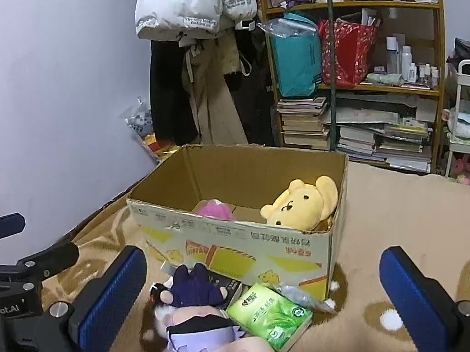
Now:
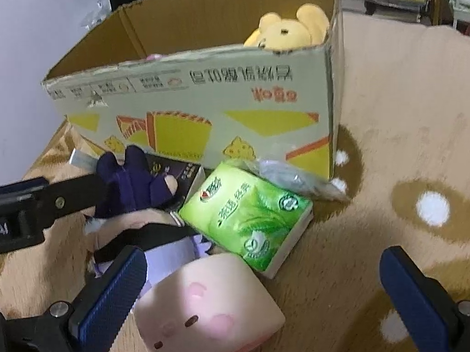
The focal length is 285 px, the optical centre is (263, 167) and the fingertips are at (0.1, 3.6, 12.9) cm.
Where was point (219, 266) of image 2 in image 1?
[257, 342]
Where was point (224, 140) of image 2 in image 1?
[261, 270]
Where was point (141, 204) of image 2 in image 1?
[203, 302]
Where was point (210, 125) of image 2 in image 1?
[254, 260]
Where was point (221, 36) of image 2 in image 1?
[259, 187]
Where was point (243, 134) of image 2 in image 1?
[274, 269]
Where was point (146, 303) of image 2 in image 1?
out of view
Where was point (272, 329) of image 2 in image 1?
out of view
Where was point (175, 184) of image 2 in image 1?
[226, 292]
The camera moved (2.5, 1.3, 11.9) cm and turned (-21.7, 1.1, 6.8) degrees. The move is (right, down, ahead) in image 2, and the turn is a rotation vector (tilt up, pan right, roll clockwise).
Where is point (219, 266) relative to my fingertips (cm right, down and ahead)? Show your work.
Match in image 1: (257, 342)
Lens distortion: too large to triangulate
Estimated depth: about 13.9 cm
Right of the camera: about -2.2 cm
Down from the camera: about 5.1 cm
From the fingertips = (right, down, depth) - fingertips = (-2.2, 5.1, 13.9) - (0.1, 3.6, 12.9) = (-2.3, 1.5, 1.0) cm
Between the fingers? maybe
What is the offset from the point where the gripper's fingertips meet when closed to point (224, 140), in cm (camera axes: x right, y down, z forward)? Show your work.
Match in image 1: (261, 270)
Lens distortion: small
Without the rotation = (261, 270) rotated by (21.7, -1.1, -6.8) degrees = (261, 158)
Disparity in x = 261 - 224 = 37 px
Pixels from centre = 261 - 263 = -2 px
Depth = (focal length * move right - pixels from centre * move ahead) / disparity = (285 * 2.5 - (-2) * 11.9) / 37 = (712.5 - (-23.8)) / 37 = 736.3 / 37 = 19.9 cm
Right of the camera = (x - centre x) * depth / focal length = (224 - 263) * 19.9 / 285 = -2.7 cm
Down from the camera = (y - centre y) * depth / focal length = (140 - 167) * 19.9 / 285 = -1.9 cm
From the fingertips = (right, down, depth) - fingertips = (-2.7, -1.9, 19.9) - (0.1, 3.6, 12.9) = (-2.8, -5.5, 7.0) cm
Between the fingers? no
